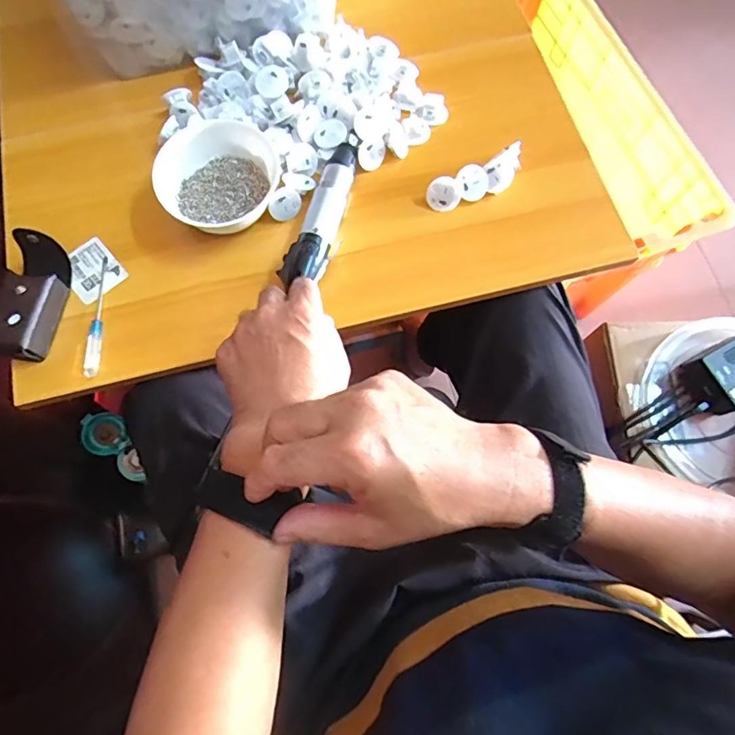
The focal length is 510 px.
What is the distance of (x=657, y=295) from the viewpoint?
3.387 ft

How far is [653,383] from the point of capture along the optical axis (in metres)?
0.661

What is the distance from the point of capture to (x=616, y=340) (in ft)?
2.253

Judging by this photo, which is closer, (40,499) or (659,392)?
(40,499)

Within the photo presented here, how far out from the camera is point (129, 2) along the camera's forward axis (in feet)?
1.569

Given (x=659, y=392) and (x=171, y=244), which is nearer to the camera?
(x=171, y=244)

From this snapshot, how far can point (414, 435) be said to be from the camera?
257 mm

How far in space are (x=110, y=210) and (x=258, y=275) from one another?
0.172 meters

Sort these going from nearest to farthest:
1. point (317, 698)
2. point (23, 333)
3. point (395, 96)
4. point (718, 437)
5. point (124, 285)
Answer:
point (317, 698)
point (23, 333)
point (124, 285)
point (395, 96)
point (718, 437)

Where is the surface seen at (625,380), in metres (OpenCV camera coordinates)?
(0.332, 0.018, 0.667)

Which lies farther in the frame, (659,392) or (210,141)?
(659,392)

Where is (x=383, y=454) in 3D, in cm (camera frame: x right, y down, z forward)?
(0.8, 4.2, 24.6)

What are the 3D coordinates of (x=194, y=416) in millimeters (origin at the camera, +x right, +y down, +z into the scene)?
(-154, 44, 449)

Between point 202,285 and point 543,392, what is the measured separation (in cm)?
34.4

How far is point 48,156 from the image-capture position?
0.522 m

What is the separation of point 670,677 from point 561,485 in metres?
0.107

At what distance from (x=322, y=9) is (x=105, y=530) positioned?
0.711 m

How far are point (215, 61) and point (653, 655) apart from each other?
64.0 centimetres

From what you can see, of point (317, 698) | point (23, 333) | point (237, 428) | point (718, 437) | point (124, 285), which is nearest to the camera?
point (237, 428)

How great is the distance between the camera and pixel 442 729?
258 mm

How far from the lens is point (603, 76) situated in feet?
2.815

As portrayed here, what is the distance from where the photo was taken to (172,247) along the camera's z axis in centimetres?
49.5

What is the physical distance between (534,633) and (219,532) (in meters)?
0.208
